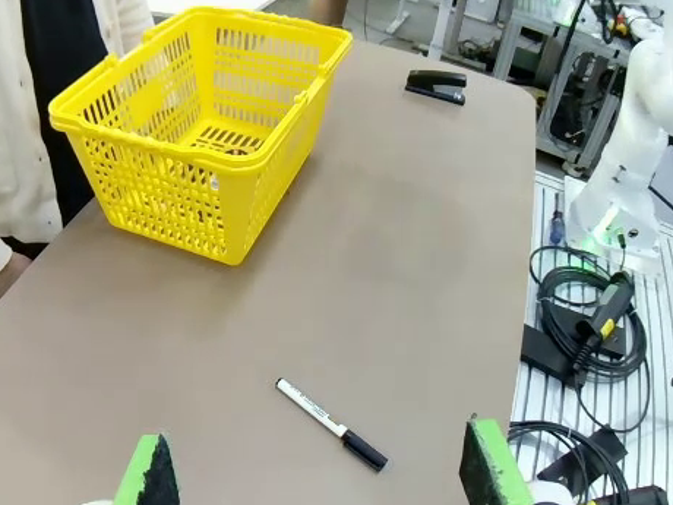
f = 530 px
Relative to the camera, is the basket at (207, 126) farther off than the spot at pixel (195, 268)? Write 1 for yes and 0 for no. 1
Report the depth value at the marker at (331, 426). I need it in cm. Roughly 49.9 centimetres from the viewpoint.
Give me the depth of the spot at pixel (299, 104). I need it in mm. Approximately 552 millimetres.
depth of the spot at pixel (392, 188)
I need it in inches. It's 30.5 inches away.
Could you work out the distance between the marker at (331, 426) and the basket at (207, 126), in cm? That's roughly 53.0 centimetres.
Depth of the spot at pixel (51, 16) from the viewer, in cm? Roughly 57.2 centimetres.
